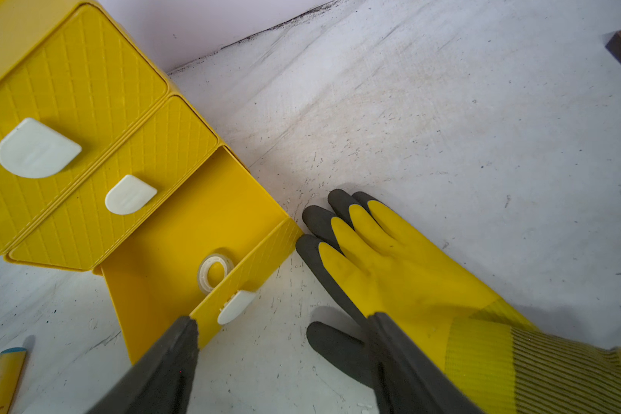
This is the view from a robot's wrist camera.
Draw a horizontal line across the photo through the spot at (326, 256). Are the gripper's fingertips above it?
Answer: No.
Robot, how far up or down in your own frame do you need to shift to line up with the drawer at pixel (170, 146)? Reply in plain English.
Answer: For the arm to point straight at the drawer at pixel (170, 146), its up/down shift in the gripper's own frame is 9 mm up.
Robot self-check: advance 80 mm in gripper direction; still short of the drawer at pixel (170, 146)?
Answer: yes
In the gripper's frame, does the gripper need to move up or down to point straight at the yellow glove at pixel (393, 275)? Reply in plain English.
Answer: In the end effector's frame, the vertical direction toward the yellow glove at pixel (393, 275) is down.
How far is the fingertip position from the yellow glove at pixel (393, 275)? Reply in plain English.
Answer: The straight-line distance between the gripper tips and the yellow glove at pixel (393, 275) is 153 mm.
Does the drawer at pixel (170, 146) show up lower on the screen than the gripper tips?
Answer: No.
